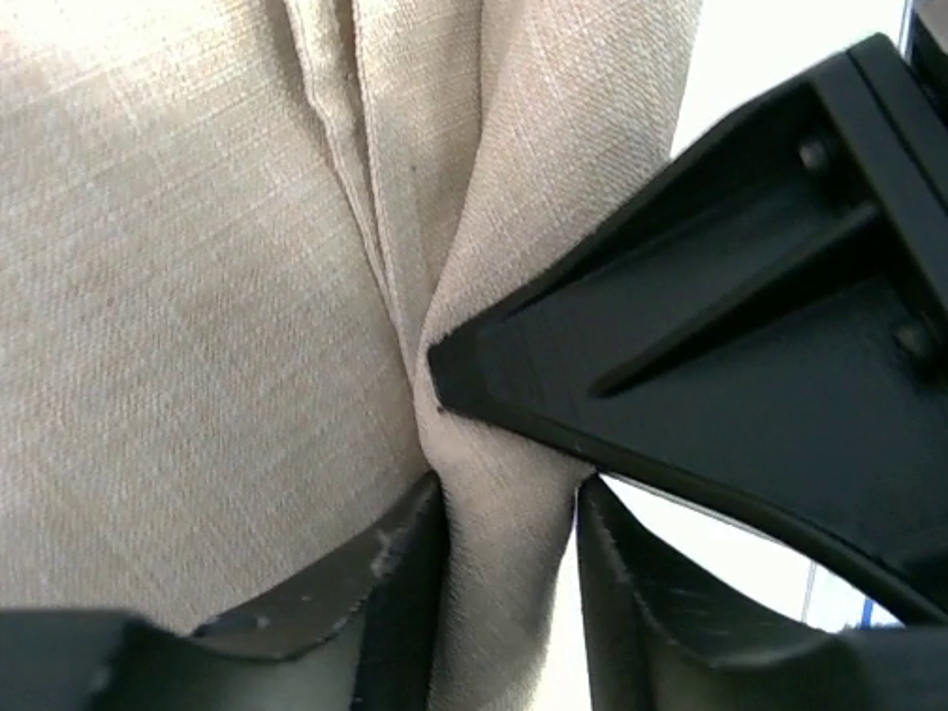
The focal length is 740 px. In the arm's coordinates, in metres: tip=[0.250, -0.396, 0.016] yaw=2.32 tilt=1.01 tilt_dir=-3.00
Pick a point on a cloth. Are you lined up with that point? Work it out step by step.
Cloth: pixel (211, 173)
Where the gripper would land, going straight down: (500, 484)
Error right in the image ≈ -0.053 m
Error up in the image ≈ 0.056 m
Image right, in the arm's axes = (cos(yaw), sin(yaw)) = (cos(2.32), sin(2.32)) = (-0.681, 0.732)
Image up, in the arm's axes = (-sin(yaw), cos(yaw)) = (-0.732, -0.681)
Move = error right * image right + error up * image up = -0.053 * (-0.681, 0.732) + 0.056 * (-0.732, -0.681) = (-0.005, -0.077) m
New position = tip + move = (0.250, -0.396) + (-0.005, -0.077) = (0.245, -0.473) m
Length of the move = sqrt((-0.005)^2 + (-0.077)^2) = 0.077 m
Lined up (within 0.02 m)? 0.077 >= 0.02, so no
